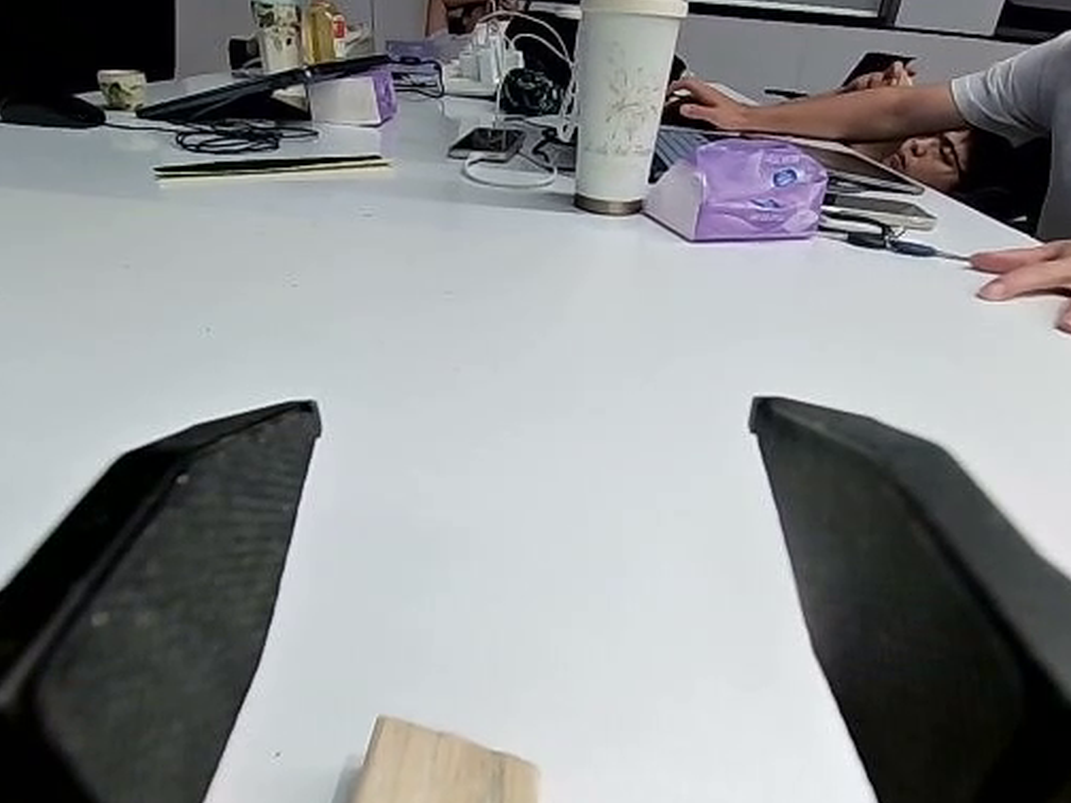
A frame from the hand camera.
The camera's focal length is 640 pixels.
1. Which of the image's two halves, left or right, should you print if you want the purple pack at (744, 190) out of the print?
Left.
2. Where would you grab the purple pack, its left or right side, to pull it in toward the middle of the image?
Left.
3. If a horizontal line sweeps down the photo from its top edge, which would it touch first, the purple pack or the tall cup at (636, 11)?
The tall cup.
